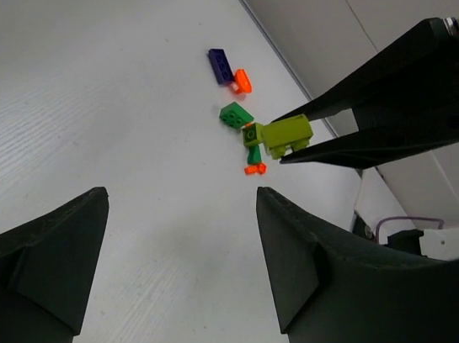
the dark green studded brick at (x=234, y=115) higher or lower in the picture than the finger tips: higher
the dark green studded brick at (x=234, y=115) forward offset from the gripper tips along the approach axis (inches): 11.8
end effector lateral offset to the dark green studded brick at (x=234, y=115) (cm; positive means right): +7.3
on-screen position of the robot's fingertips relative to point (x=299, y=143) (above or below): below
